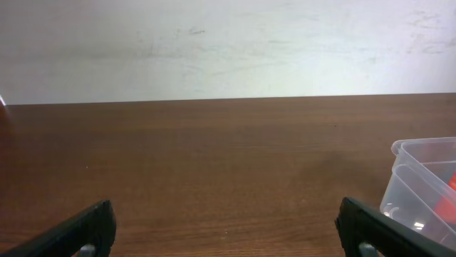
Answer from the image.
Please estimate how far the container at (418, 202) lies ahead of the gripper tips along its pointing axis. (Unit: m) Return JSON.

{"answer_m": 0.111}

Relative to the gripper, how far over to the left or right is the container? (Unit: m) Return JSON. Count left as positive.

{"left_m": -0.199}

